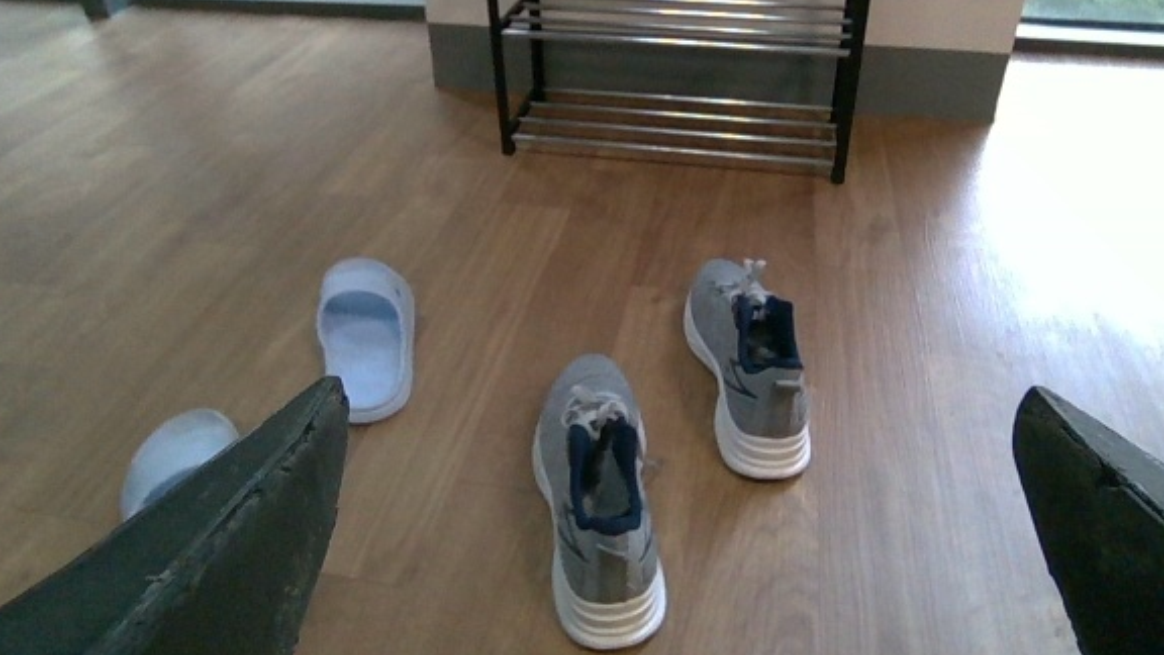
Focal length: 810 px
For a vector drawn from the slipper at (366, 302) to the sneaker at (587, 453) in image coordinates, does its horizontal component point left or right?
Answer: right
If a gripper meant to grasp the rightmost of the sneaker or the slipper in the image slipped onto the other one, which did it end up grasping?
Answer: the slipper
